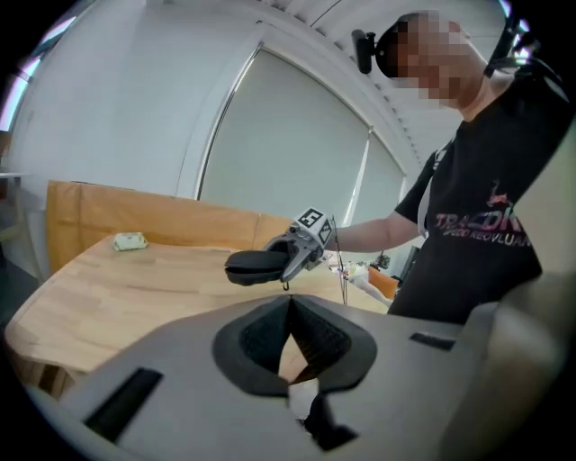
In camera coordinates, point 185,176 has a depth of 63.8 centimetres.
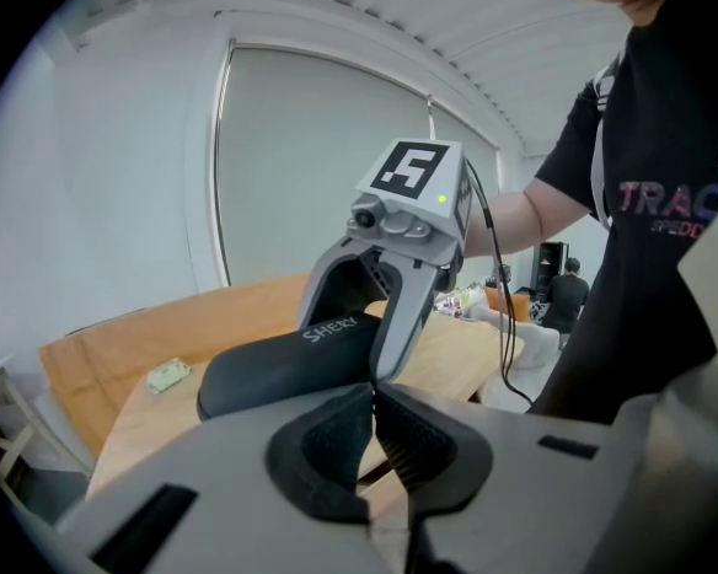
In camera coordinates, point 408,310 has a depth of 12.1 centimetres.
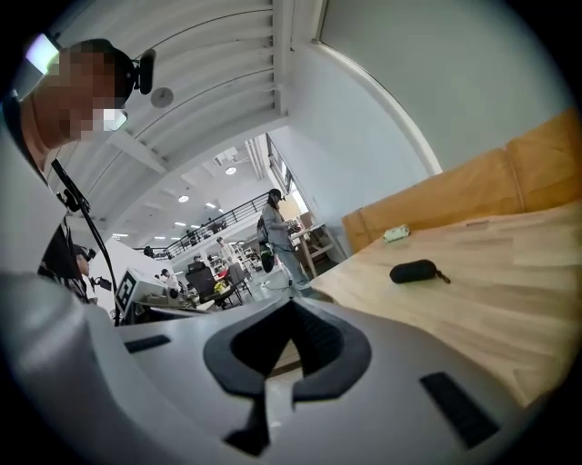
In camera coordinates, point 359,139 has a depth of 88.2 centimetres.
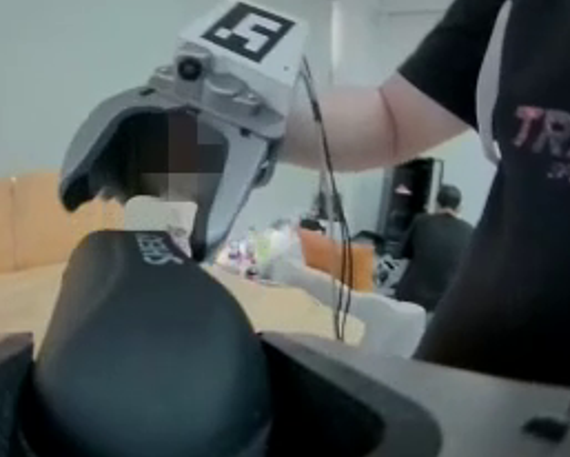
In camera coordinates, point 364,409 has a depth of 8.1 centimetres.
